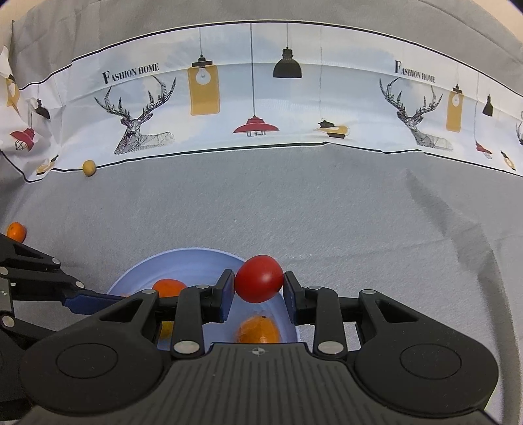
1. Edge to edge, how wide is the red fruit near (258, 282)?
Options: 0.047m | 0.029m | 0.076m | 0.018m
0.029m
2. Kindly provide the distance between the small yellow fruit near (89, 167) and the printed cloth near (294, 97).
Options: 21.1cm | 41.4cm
41.4cm
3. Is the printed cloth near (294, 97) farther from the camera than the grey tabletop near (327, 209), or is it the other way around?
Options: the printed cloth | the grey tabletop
the printed cloth
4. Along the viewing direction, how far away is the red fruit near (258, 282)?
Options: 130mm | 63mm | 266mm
130mm
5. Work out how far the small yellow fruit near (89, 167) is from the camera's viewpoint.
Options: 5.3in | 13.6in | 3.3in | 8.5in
13.6in
